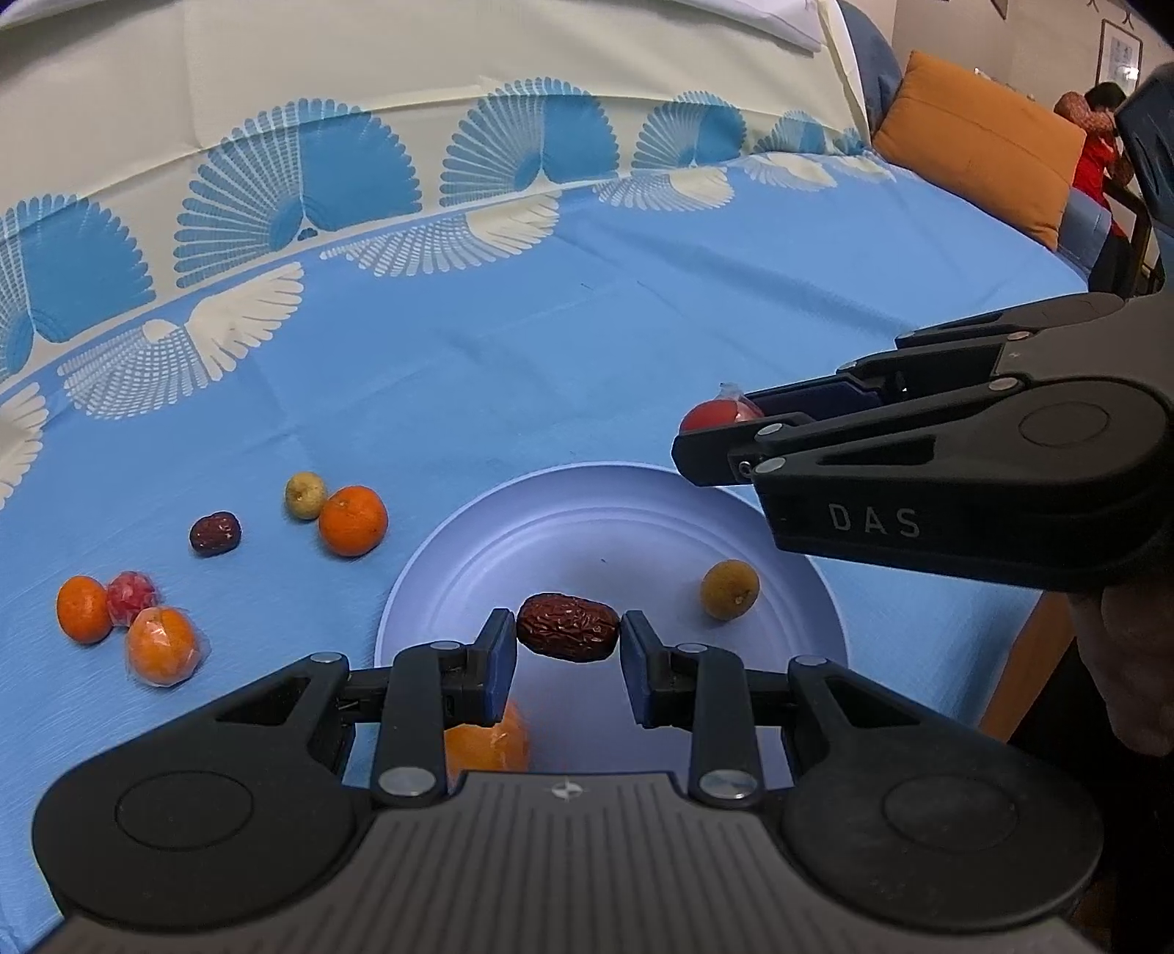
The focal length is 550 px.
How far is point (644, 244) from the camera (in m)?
0.51
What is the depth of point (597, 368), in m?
0.37
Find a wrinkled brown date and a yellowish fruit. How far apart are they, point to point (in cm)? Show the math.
Wrinkled brown date: at (560, 627), depth ≈ 14.3 cm
Yellowish fruit: at (731, 584), depth ≈ 22.6 cm
Offset in the image plane ≈ 7.2 cm
Depth offset = 22.6 − 14.3 = 8.3 cm
Distance = √(offset in the image plane² + depth offset²) = √(7.2² + 8.3²) = 11.0 cm
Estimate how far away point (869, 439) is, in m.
0.10
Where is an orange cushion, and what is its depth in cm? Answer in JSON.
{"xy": [968, 133], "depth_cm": 79.4}
